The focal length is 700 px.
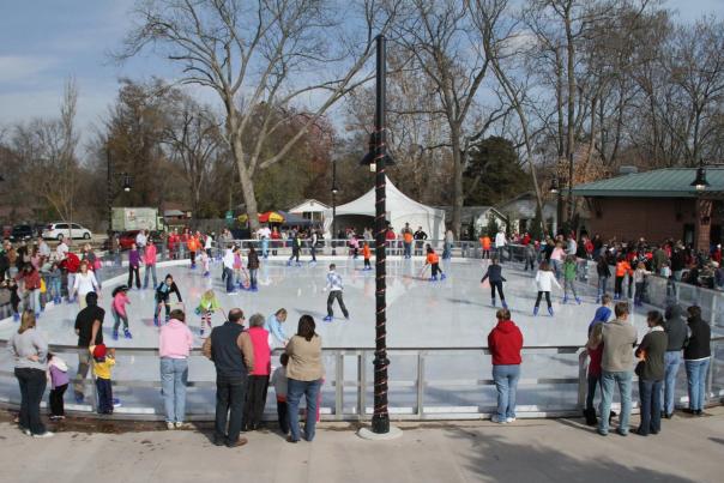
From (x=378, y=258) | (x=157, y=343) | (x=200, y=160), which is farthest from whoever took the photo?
(x=200, y=160)

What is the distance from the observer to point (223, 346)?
6738mm

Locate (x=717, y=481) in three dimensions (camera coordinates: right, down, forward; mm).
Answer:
(3103, 2093, 6086)

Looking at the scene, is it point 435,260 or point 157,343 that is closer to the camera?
point 157,343

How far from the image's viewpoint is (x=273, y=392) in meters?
7.63

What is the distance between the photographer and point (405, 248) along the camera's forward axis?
29.5 metres

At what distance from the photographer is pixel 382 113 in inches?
289

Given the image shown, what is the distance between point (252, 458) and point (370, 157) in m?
3.45

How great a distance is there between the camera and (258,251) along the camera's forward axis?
30328 millimetres

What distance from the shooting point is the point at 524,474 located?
20.3 feet

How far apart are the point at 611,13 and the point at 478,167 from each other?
22.2 metres

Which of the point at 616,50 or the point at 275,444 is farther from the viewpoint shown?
the point at 616,50

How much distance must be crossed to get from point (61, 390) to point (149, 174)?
169 feet

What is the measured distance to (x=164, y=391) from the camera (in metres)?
7.23

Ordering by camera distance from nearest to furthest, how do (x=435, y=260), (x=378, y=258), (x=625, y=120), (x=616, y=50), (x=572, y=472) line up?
(x=572, y=472)
(x=378, y=258)
(x=435, y=260)
(x=616, y=50)
(x=625, y=120)

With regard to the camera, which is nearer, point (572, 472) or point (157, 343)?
point (572, 472)

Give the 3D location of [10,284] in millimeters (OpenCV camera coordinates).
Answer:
(-7535, 924, 14930)

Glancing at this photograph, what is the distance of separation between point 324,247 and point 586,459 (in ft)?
80.5

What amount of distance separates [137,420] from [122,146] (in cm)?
5122

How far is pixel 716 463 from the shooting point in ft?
21.3

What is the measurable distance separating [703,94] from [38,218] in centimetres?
5337

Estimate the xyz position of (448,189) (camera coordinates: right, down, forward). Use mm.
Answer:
(7430, -4407, 59594)

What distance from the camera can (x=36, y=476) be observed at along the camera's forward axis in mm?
6047
